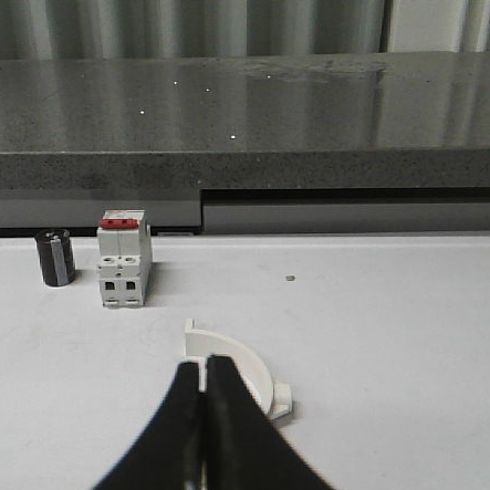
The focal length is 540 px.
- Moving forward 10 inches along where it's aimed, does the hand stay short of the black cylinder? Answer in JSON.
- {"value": true}
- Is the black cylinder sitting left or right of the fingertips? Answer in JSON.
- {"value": "left"}
